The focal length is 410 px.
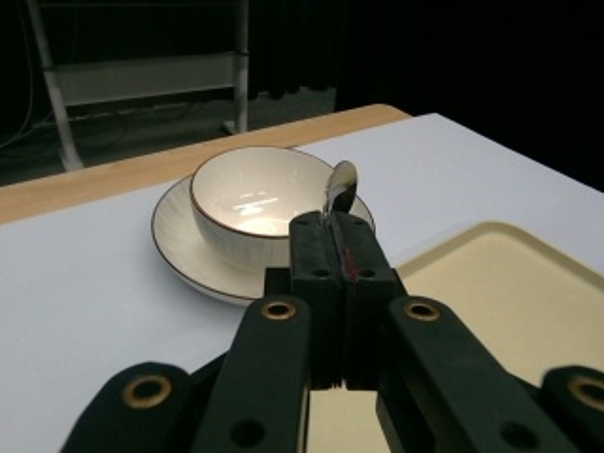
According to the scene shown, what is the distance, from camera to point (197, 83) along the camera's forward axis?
5.578 ft

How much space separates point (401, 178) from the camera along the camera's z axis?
469 millimetres

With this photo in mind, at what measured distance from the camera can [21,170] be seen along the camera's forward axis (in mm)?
1516

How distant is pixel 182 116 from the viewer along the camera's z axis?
6.663 ft

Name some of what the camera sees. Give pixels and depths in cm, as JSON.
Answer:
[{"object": "bowl", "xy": [257, 202], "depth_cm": 34.0}]

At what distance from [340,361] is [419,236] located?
324 mm

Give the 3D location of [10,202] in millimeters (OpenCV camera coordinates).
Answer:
(-291, -24, 394)

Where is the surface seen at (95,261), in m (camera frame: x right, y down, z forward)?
(-0.165, 0.028, 0.319)

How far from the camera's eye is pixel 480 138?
0.582 meters

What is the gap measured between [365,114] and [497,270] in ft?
1.234

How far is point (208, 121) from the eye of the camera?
2.014 metres

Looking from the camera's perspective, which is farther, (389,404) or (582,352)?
(582,352)

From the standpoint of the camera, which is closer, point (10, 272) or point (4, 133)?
point (10, 272)

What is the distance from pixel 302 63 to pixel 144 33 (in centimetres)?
78.0

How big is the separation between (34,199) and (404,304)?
0.442 metres

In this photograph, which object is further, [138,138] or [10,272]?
[138,138]

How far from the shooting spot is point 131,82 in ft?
5.109

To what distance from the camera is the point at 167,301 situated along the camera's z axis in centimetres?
29.8
